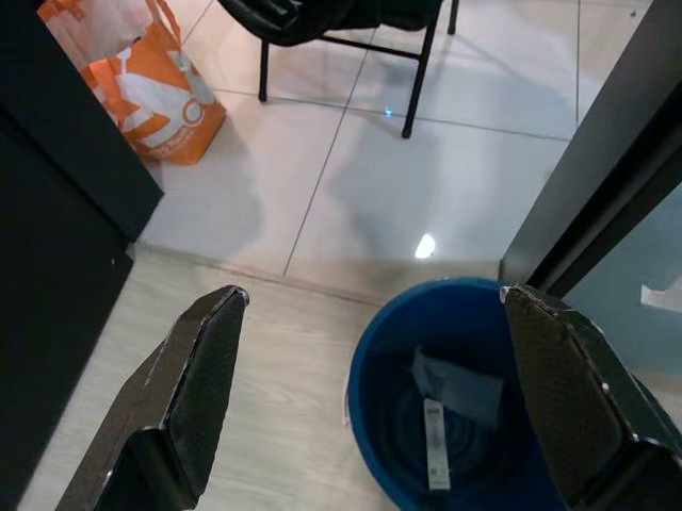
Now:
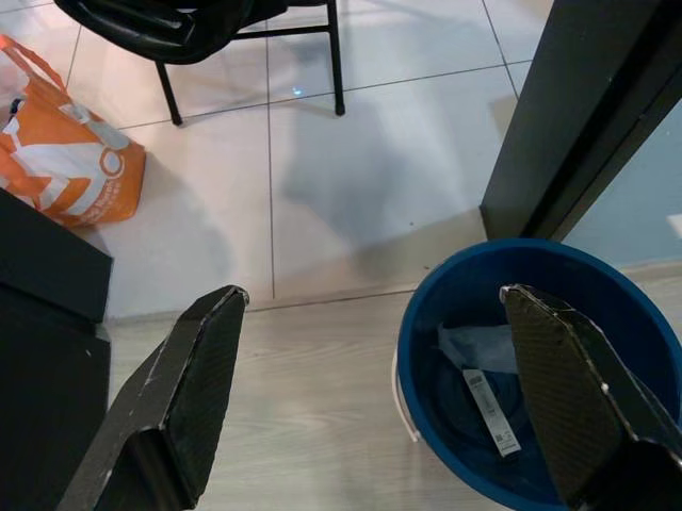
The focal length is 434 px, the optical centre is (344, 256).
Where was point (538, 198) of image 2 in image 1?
[542, 258]
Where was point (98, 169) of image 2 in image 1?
[180, 114]
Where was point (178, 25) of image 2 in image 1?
[284, 11]
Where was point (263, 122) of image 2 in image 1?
[335, 123]
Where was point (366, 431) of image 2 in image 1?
[317, 421]
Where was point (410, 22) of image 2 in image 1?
[500, 77]
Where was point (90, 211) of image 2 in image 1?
[160, 147]
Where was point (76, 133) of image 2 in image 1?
[173, 77]
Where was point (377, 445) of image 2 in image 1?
[323, 437]
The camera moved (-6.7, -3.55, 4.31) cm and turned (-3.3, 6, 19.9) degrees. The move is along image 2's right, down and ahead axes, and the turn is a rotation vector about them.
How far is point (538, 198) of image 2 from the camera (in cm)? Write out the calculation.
In image 1: (542, 258)
Lens distortion: small
With the camera's turn undone = (542, 258) rotated by (3.3, -6, -19.9) degrees = (476, 176)
Disparity in x = 476 - 538 = -62 px
Pixels from centre = 476 - 344 = 132 px
Depth = (focal length * move right - pixels from centre * move ahead) / disparity = (434 * (-6.7) - 132 * 4.31) / (-62) = (-2907.8 - 568.92) / (-62) = -3476.72 / (-62) = 56.1 cm
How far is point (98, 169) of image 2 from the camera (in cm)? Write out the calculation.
In image 1: (180, 114)
Lens distortion: small
With the camera's turn undone = (180, 114) rotated by (3.3, -6, -19.9) degrees = (76, 156)
Disparity in x = 76 - 98 = -22 px
Pixels from centre = 76 - 344 = -268 px
Depth = (focal length * move right - pixels from centre * move ahead) / disparity = (434 * (-6.7) - (-268) * 4.31) / (-22) = (-2907.8 - (-1155.08)) / (-22) = -1752.72 / (-22) = 79.7 cm
